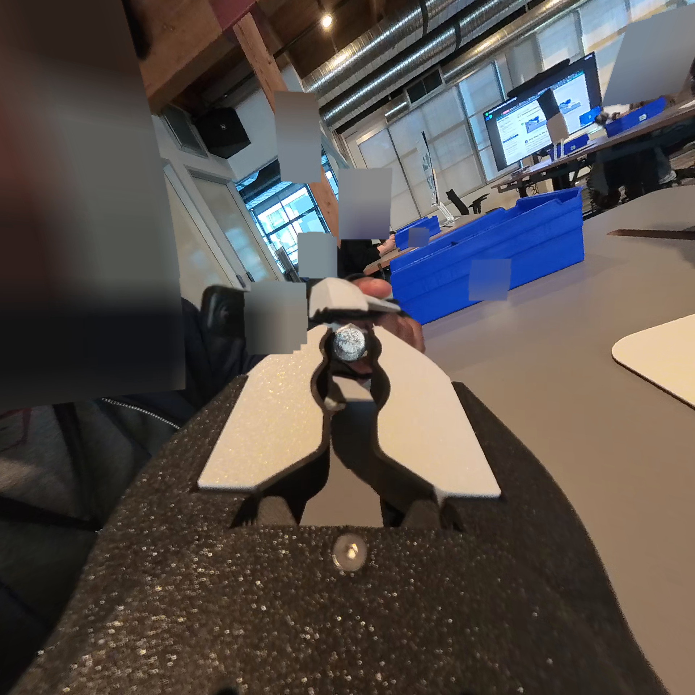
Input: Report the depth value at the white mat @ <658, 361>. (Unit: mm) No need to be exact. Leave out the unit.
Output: 210
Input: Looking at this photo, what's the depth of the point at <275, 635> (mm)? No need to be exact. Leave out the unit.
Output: 41
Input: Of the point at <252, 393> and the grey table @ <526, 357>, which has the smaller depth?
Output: point at <252, 393>
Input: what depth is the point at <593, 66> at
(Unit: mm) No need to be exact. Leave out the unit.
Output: 4144
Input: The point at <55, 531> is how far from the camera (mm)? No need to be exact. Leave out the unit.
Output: 221
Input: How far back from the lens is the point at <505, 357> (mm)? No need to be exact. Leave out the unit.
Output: 305
